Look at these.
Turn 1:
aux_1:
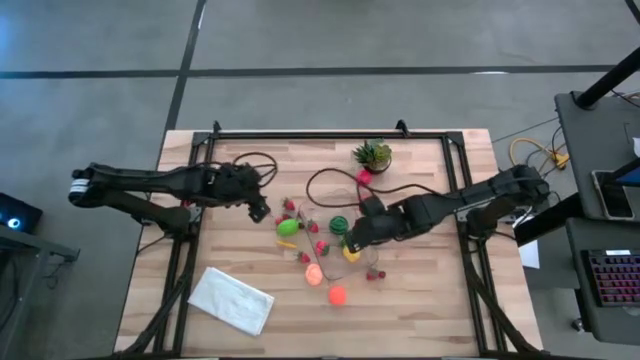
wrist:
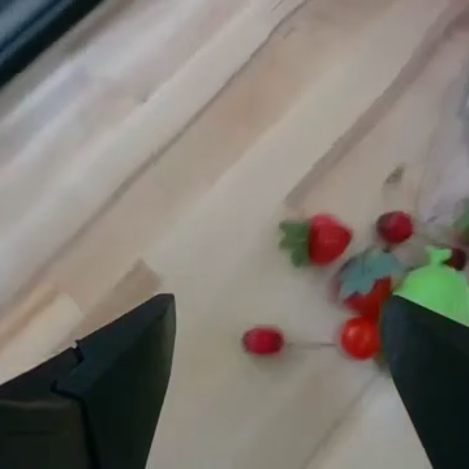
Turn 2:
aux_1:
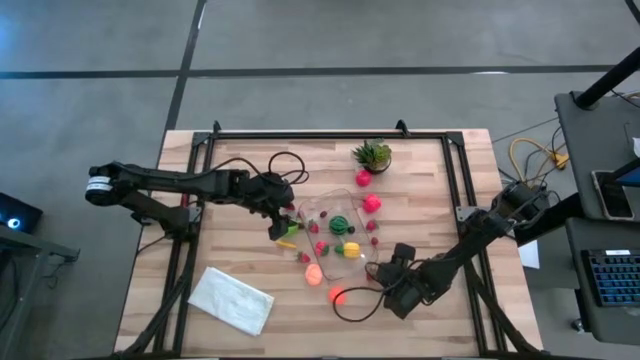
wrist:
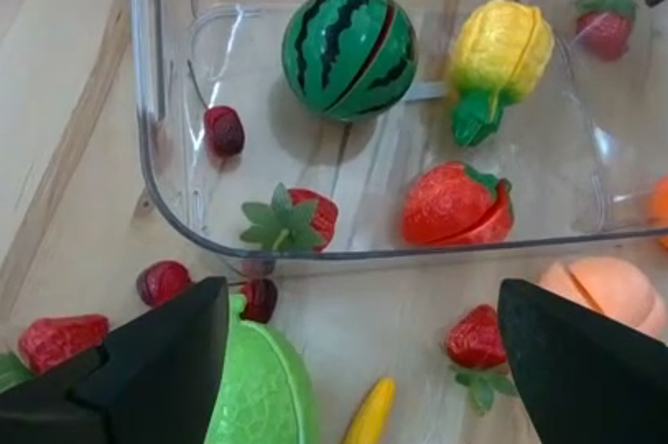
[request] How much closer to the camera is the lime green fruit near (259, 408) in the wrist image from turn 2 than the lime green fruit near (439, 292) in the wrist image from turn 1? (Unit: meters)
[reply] 0.041 meters.
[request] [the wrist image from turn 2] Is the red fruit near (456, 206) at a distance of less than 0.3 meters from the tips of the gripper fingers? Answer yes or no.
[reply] Yes.
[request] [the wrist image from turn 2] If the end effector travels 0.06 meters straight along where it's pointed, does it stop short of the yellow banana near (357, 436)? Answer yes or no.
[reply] Yes.
